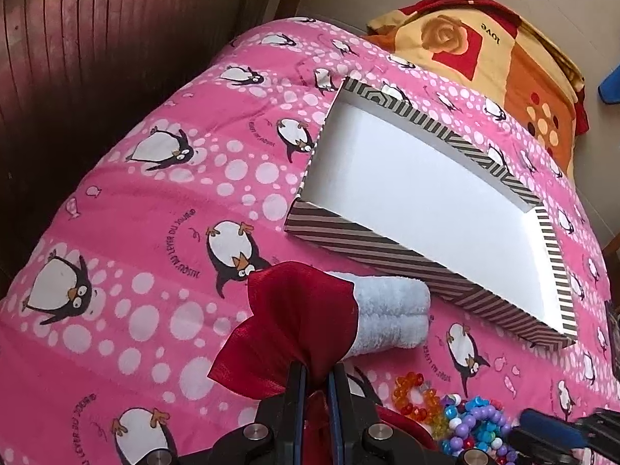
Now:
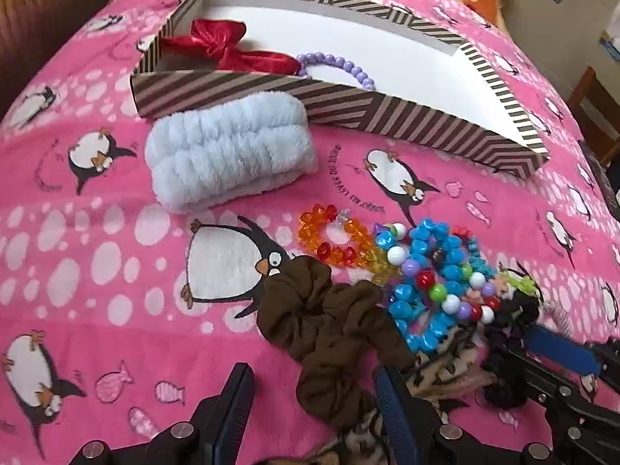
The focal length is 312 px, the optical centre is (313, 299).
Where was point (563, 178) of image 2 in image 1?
[581, 346]
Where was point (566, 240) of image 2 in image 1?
[567, 406]
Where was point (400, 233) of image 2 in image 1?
[458, 403]
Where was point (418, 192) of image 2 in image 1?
[475, 365]
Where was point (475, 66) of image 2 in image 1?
[543, 233]
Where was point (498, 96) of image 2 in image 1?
[553, 270]
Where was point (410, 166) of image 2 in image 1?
[475, 341]
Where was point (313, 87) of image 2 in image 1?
[436, 269]
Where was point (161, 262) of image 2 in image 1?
hidden
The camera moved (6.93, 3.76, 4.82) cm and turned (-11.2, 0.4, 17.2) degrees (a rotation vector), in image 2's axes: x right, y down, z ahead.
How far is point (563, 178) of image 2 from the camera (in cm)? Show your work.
Same point in image 1: (581, 346)
Lens distortion: too large to triangulate
Estimated depth: about 27.3 cm
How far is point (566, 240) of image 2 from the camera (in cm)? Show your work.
Same point in image 1: (567, 406)
Lens distortion: too large to triangulate
Estimated depth: about 22.7 cm
